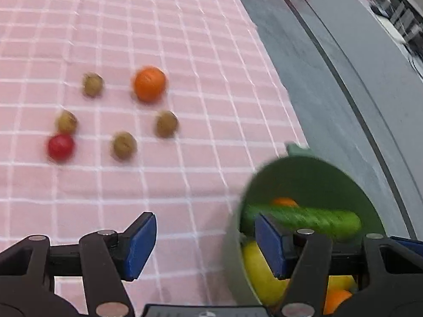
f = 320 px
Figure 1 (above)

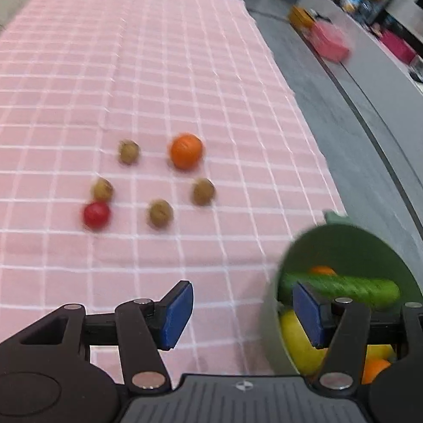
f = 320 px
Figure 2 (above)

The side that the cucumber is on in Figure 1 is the right.
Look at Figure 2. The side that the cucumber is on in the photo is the right.
